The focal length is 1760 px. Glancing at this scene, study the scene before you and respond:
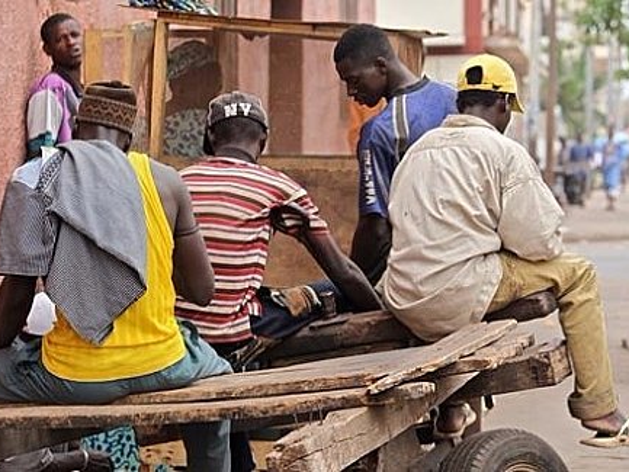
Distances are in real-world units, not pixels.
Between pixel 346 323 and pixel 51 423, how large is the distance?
1776 mm

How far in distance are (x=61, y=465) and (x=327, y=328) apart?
1.15 meters

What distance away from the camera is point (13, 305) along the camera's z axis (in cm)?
505

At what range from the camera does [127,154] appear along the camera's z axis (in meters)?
5.14

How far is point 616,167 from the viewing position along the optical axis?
4041 cm

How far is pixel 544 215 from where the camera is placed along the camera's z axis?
20.7 ft

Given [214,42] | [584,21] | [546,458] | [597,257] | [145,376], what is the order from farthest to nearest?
[584,21]
[597,257]
[214,42]
[546,458]
[145,376]

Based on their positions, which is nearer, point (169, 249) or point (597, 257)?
point (169, 249)

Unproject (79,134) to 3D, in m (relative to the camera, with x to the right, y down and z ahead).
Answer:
(-0.71, -0.31, 5.30)

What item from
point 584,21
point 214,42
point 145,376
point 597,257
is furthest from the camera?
point 584,21

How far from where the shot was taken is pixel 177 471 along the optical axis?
7.12 metres

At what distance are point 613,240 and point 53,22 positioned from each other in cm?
2187

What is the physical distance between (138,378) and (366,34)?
2.40 m

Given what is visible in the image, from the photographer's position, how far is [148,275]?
5.06m

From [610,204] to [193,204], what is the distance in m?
34.7

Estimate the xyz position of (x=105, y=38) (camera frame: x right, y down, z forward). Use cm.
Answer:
(-96, -91, 812)

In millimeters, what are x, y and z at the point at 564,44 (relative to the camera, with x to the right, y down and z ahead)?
(8835, -6780, 62207)

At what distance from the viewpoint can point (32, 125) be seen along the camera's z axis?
7.28 m

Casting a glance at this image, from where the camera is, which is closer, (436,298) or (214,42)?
(436,298)

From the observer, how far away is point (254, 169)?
599 centimetres

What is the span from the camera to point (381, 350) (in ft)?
21.1

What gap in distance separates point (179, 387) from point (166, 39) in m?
3.22

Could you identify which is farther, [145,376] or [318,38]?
[318,38]
